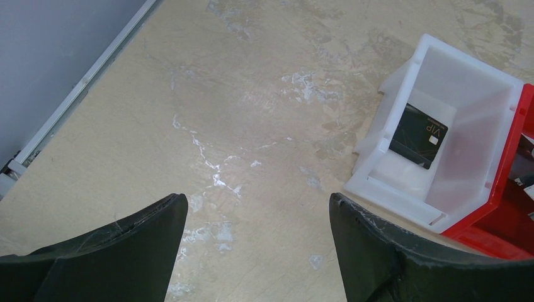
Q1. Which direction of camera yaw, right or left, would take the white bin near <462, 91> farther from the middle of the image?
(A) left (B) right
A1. (A)

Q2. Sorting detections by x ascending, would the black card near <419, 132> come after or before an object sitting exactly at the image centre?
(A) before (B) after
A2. (B)

